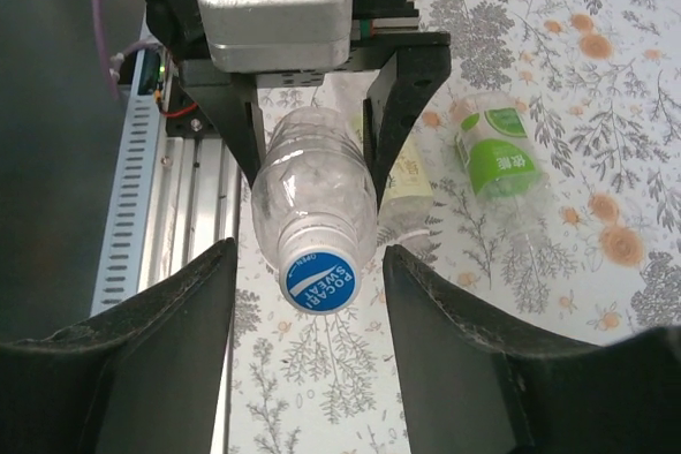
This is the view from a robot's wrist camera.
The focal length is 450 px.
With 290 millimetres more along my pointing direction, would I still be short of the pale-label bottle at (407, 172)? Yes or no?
no
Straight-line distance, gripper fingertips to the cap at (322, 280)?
About 1.5 centimetres straight-line.
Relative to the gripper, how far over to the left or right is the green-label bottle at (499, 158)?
Looks like 17.4 centimetres right.
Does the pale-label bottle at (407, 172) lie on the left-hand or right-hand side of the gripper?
From what I can see, right.
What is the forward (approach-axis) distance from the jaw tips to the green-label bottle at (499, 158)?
21.9 centimetres ahead.
